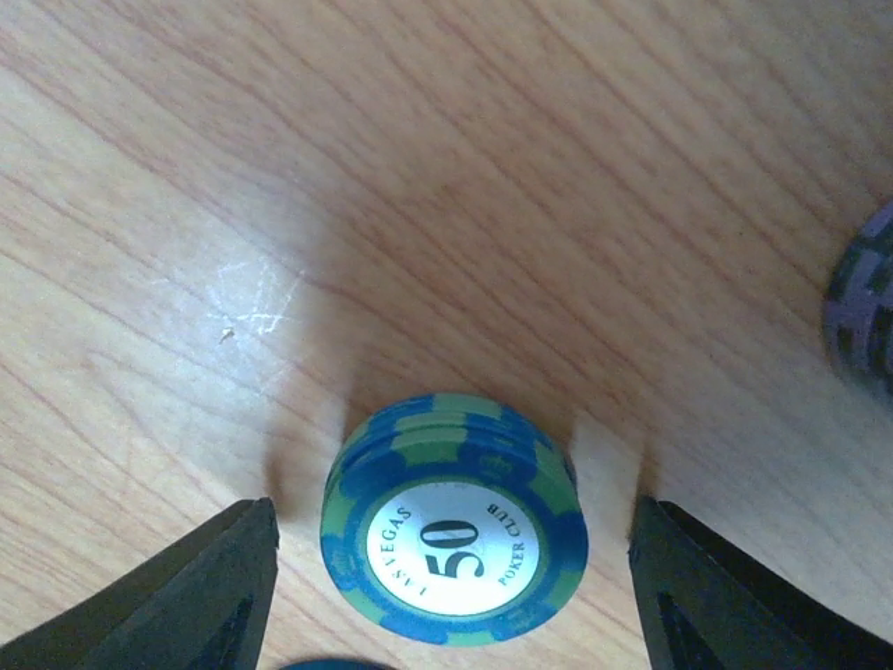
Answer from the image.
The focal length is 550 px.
Prompt: For the fingertips to meet the dark chip at [868, 307], what sideways, vertical and forward/back shift is required?
A. right by 5.4 centimeters, then up by 4.4 centimeters, then back by 0.5 centimeters
B. left by 5.4 centimeters, then up by 4.4 centimeters, then back by 0.5 centimeters
C. left by 5.4 centimeters, then down by 4.4 centimeters, then back by 0.5 centimeters
D. right by 5.4 centimeters, then down by 4.4 centimeters, then back by 0.5 centimeters
Response: A.

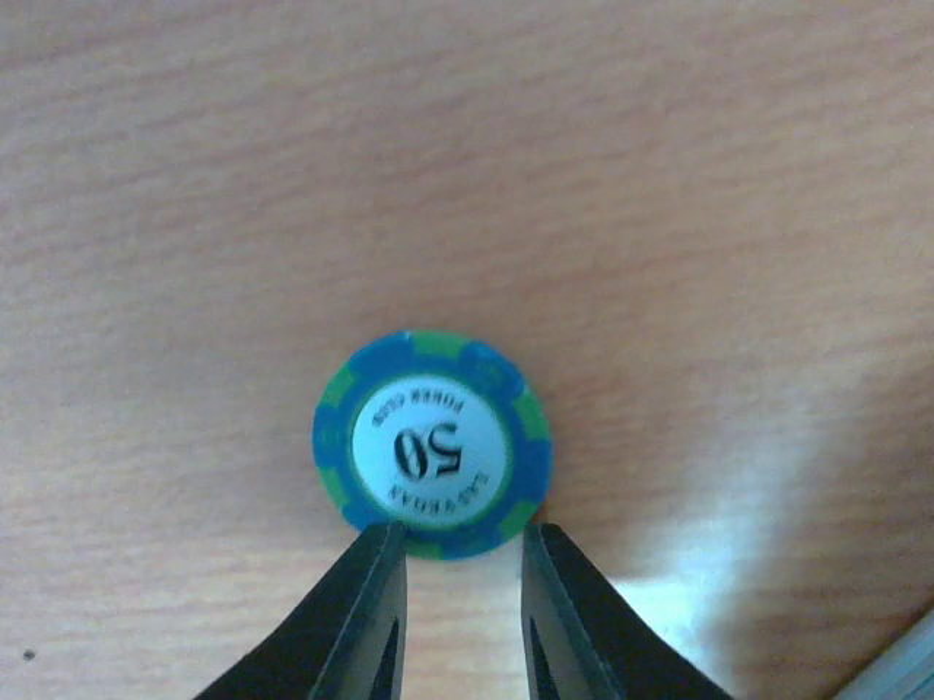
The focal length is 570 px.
Prompt: For the fingertips to meet the blue-green poker chip at [432, 445], what sideways, vertical and forward/back shift is required?
Response: Left by 0.5 centimeters, then up by 1.8 centimeters, then forward by 0.6 centimeters

